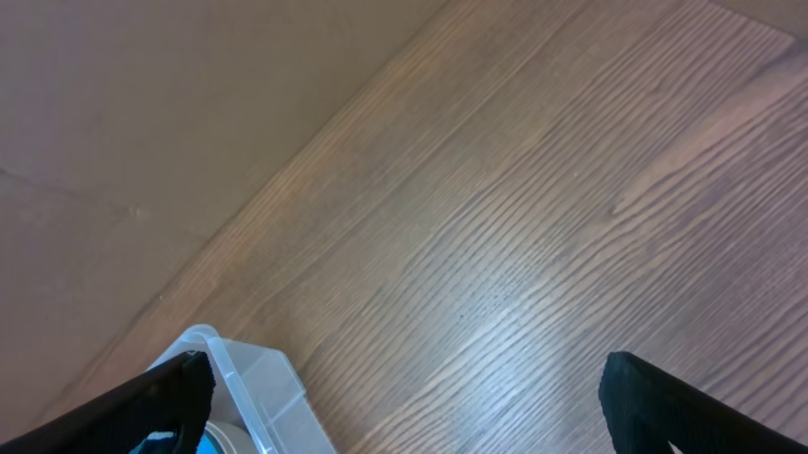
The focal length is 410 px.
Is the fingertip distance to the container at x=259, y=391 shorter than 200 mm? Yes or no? No.
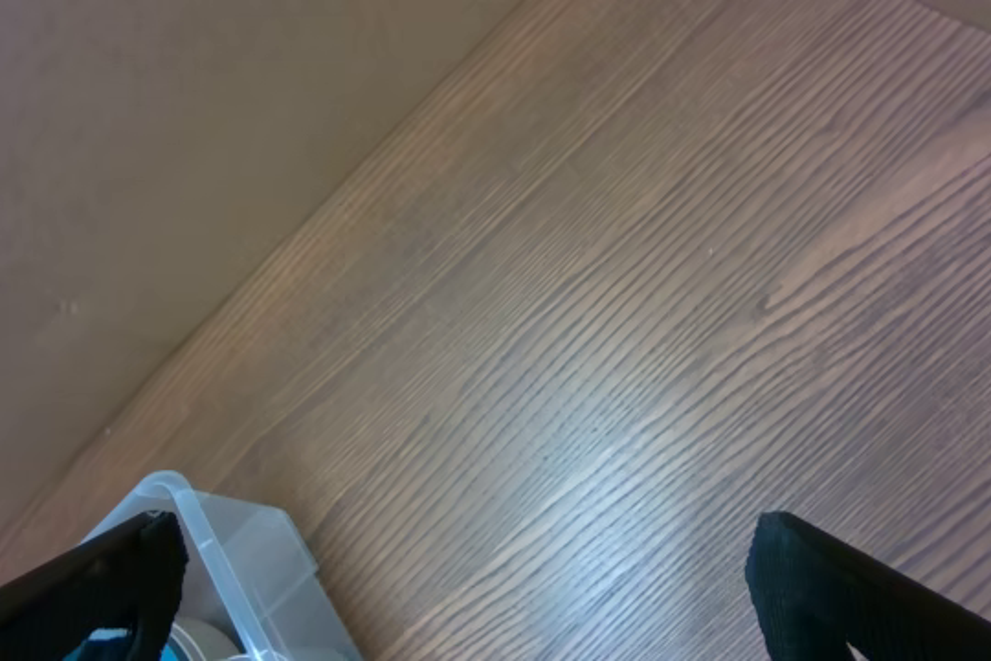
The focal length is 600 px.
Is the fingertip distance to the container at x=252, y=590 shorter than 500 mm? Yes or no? Yes.
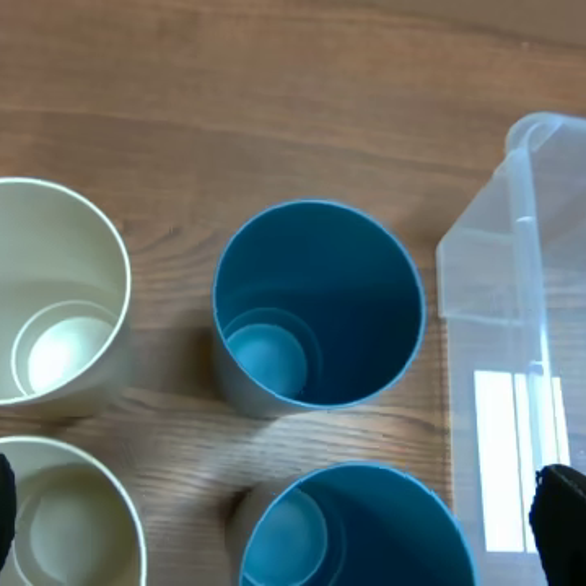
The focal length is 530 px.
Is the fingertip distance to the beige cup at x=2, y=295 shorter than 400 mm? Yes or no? Yes.
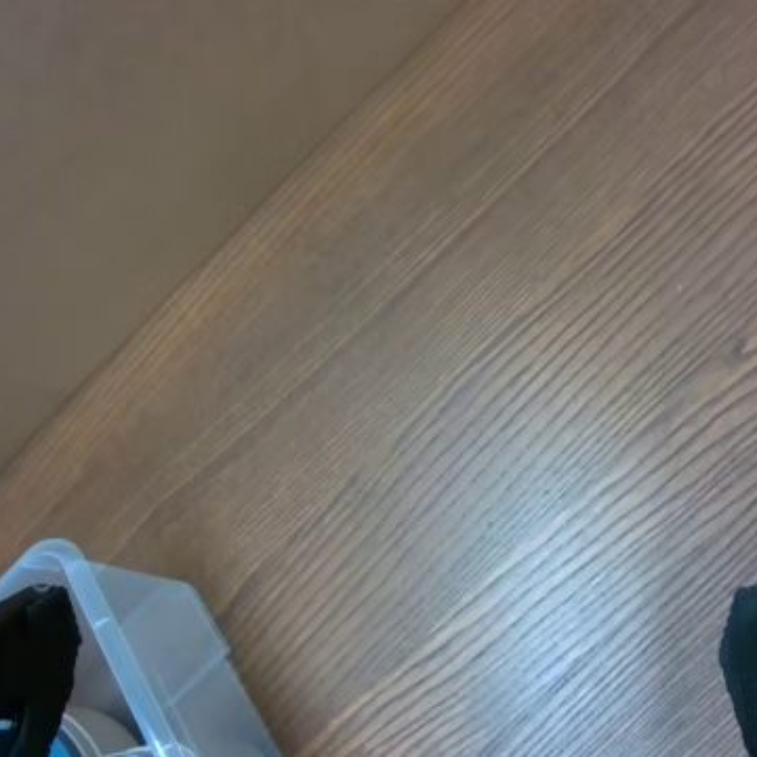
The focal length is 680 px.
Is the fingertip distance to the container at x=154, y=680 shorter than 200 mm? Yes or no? No.
